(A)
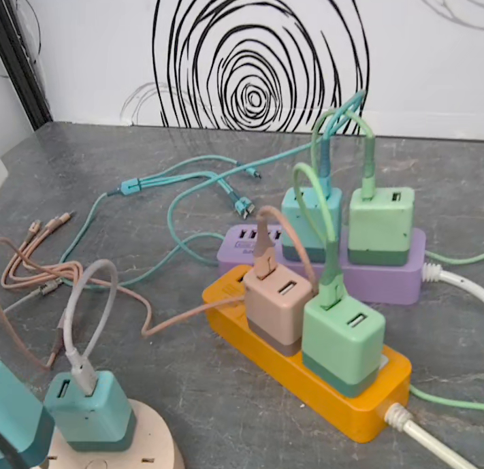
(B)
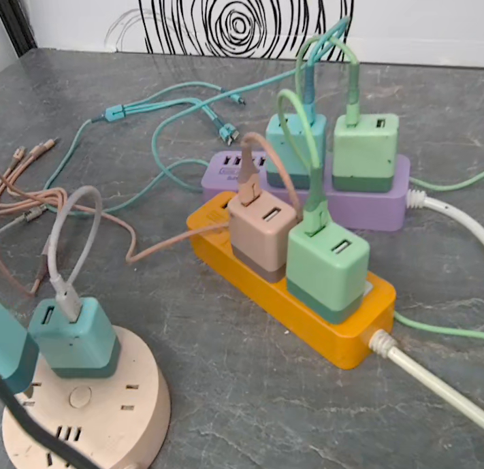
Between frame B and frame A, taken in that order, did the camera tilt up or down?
Up.
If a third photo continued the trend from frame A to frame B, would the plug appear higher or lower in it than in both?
Higher.
